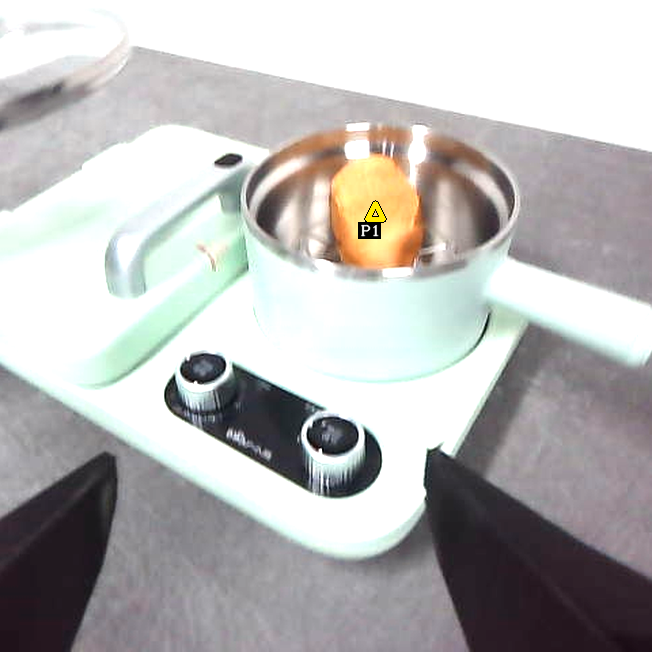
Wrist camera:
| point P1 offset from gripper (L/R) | 6.0 centimetres right. |
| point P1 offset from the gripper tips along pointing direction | 24.5 centimetres. |
